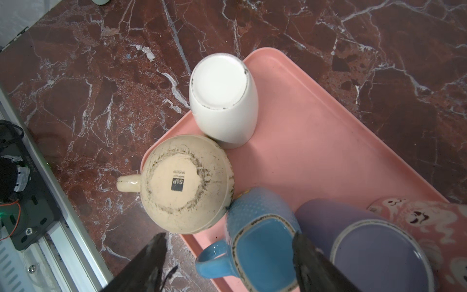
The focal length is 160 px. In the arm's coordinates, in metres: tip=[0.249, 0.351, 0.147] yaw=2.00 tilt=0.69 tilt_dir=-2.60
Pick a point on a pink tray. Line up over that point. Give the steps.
Pink tray: at (302, 126)
Spot straight below the gripper: (233, 226)
Offset right in the picture ≈ 0.093 m
Offset up in the picture ≈ 0.108 m
Picture right, in the arm's axes = (cos(yaw), sin(yaw)) = (cos(2.00), sin(2.00)) = (-0.416, 0.909)
Picture up, in the arm's axes = (-sin(yaw), cos(yaw)) = (-0.909, -0.416)
Move = offset right × picture right + offset up × picture up = 0.093 × (-0.416, 0.909) + 0.108 × (-0.909, -0.416) = (-0.137, 0.040) m
New position = tip + move = (0.249, 0.351) + (-0.137, 0.040) = (0.112, 0.391) m
Distance to move = √((-0.137)² + 0.040²) = 0.143 m
Lined up before moving (within 0.02 m)? 0.143 ≥ 0.02, so no
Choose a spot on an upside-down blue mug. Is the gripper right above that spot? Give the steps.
Upside-down blue mug: at (263, 242)
Spot straight below the gripper: (233, 226)
Offset right in the picture ≈ 0.023 m
Offset up in the picture ≈ -0.008 m
Picture right, in the arm's axes = (cos(yaw), sin(yaw)) = (cos(2.00), sin(2.00)) = (-0.416, 0.909)
Picture up, in the arm's axes = (-sin(yaw), cos(yaw)) = (-0.909, -0.416)
Move = offset right × picture right + offset up × picture up = 0.023 × (-0.416, 0.909) + (-0.008) × (-0.909, -0.416) = (-0.002, 0.024) m
New position = tip + move = (0.249, 0.351) + (-0.002, 0.024) = (0.247, 0.375) m
Distance to move = √((-0.002)² + 0.024²) = 0.024 m
Lined up (within 0.02 m)? 0.024 ≥ 0.02, so no
